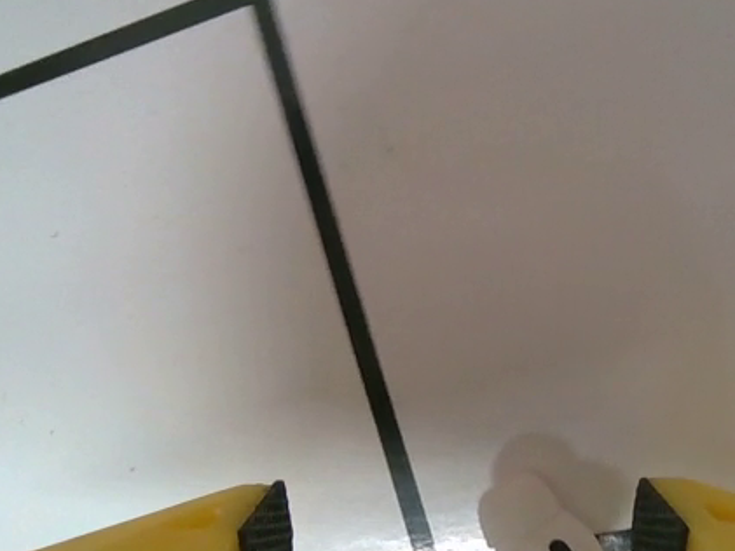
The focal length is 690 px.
Is the white earbud at pixel (538, 550) sitting left or right of the fingertips? Tell me briefly.
Answer: Going by the photo, right.
